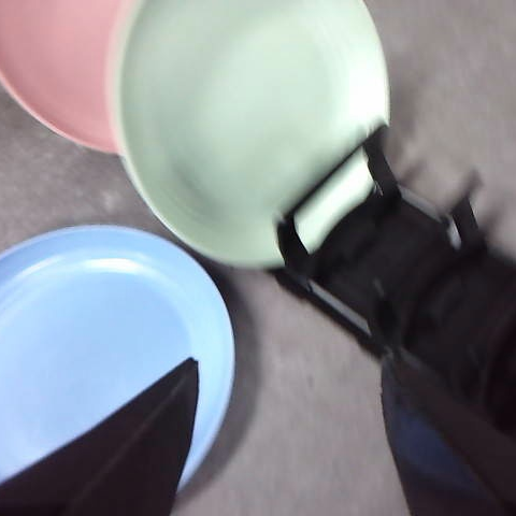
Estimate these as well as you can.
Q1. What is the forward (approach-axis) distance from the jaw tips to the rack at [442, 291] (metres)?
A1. 0.186 metres.

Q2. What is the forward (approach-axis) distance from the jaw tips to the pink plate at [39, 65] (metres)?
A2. 0.247 metres.

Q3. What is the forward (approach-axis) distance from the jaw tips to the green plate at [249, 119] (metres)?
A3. 0.221 metres.

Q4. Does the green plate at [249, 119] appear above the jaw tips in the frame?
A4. Yes.

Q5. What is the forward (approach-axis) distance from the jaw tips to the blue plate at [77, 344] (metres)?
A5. 0.171 metres.

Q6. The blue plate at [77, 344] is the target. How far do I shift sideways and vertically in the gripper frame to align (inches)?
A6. Left: 5.4 inches / down: 3.8 inches.

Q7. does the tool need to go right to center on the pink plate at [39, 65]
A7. No.

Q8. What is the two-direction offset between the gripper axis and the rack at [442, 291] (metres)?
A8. Right: 0.101 metres / down: 0.066 metres.

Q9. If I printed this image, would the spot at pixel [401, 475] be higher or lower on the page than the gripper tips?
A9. Lower.

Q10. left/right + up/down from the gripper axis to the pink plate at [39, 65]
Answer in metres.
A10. Left: 0.168 metres / up: 0.074 metres.

